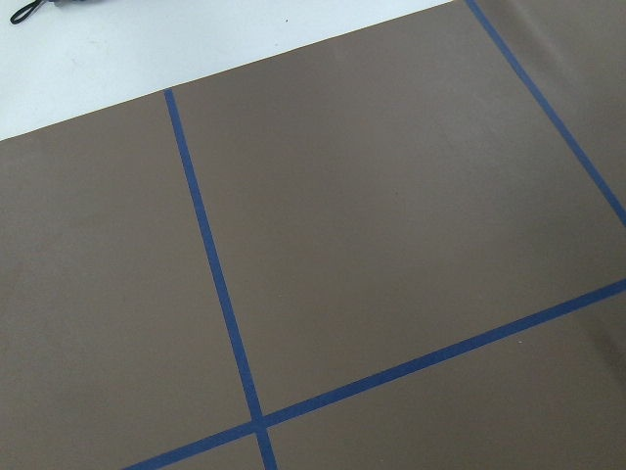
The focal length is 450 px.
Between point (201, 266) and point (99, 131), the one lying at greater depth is point (99, 131).
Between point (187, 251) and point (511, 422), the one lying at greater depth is point (187, 251).
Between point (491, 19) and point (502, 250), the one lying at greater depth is point (491, 19).
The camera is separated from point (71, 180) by 50.7 centimeters.
